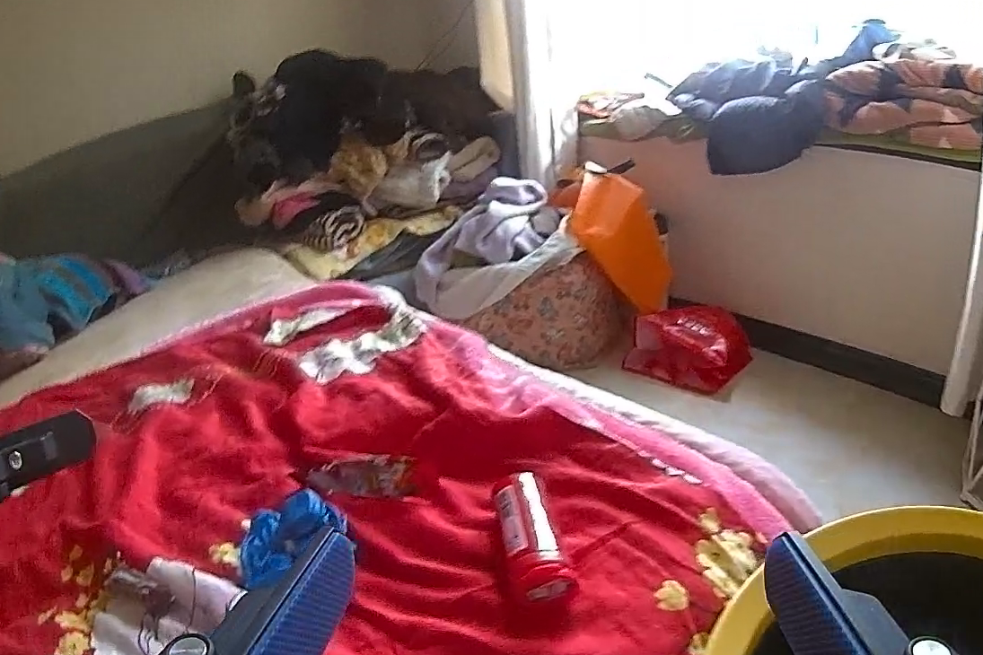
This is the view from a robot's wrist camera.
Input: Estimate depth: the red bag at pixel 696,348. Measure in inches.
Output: Roughly 57.9 inches from the viewpoint.
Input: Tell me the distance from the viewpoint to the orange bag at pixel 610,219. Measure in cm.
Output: Estimated at 149.7 centimeters.
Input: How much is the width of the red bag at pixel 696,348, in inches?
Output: The red bag at pixel 696,348: about 13.9 inches.
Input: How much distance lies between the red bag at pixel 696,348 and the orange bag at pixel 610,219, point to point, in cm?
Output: Roughly 43.3 centimeters in a straight line.
